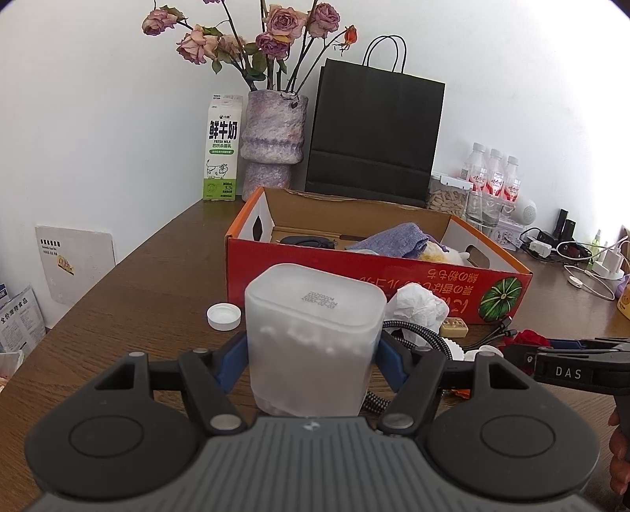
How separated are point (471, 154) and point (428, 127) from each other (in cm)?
18.9

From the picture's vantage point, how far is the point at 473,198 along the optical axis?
575 mm

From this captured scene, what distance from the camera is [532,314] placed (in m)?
0.326

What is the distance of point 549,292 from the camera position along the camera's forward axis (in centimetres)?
40.6

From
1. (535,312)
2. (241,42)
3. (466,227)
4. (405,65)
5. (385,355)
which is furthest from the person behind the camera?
(405,65)

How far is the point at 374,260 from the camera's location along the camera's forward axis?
24.7 centimetres

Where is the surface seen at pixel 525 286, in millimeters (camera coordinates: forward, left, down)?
(270, -242, 26)

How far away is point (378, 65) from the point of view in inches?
22.05

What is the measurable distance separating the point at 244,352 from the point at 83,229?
946mm

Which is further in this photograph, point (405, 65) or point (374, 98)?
point (405, 65)

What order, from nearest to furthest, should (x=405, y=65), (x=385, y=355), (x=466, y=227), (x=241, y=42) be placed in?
1. (x=385, y=355)
2. (x=466, y=227)
3. (x=241, y=42)
4. (x=405, y=65)

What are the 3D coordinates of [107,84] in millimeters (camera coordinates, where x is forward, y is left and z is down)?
(553, 572, -499)

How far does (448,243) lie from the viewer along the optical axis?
0.463 m

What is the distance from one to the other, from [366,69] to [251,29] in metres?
0.303

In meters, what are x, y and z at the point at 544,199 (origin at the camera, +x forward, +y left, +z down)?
(0.683, -0.716, -0.197)

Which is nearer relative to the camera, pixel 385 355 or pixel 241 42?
pixel 385 355

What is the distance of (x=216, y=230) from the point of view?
450 millimetres

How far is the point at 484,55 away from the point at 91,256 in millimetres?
1308

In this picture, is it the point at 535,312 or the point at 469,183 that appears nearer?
the point at 535,312

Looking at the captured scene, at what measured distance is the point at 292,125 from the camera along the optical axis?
532 millimetres

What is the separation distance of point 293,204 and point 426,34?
566mm

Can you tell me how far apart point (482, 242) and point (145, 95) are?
0.819 metres

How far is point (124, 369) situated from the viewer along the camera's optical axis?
0.258 ft
